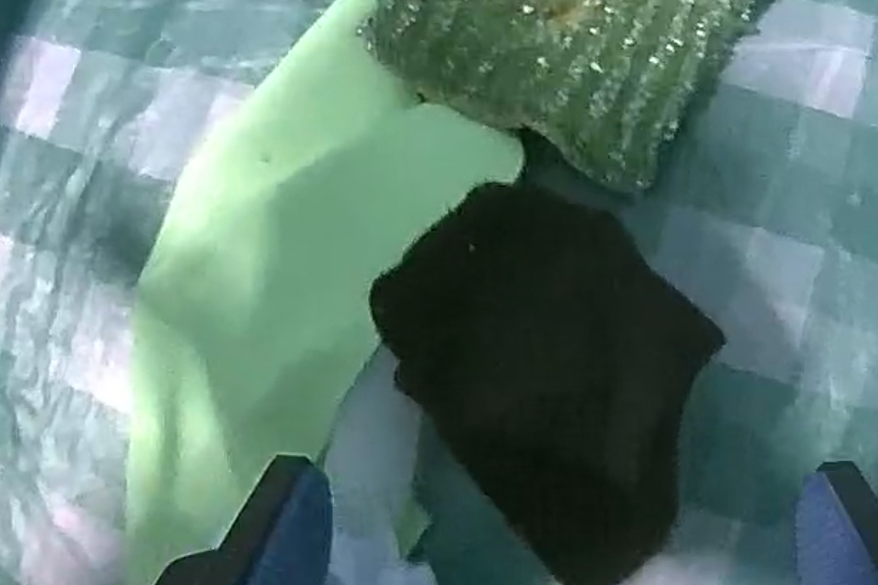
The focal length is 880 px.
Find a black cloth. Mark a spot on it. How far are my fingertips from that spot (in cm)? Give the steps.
Where the fingertips would meet: at (567, 496), depth ≈ 12.9 cm
Black cloth: at (553, 357), depth ≈ 14.9 cm
Forward = object depth − fingertip depth = 14.9 − 12.9 = 2.0 cm
Right of the fingertips ≈ -0.2 cm
Down from the fingertips ≈ -1.9 cm
Distance = √(forward² + right² + down²) = √(2.0² + (-0.2)² + (-1.9)²) = 2.8 cm
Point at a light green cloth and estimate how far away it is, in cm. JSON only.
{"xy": [330, 171], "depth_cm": 20.0}
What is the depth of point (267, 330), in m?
0.192
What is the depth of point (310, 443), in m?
0.185
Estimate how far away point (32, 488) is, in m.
0.207
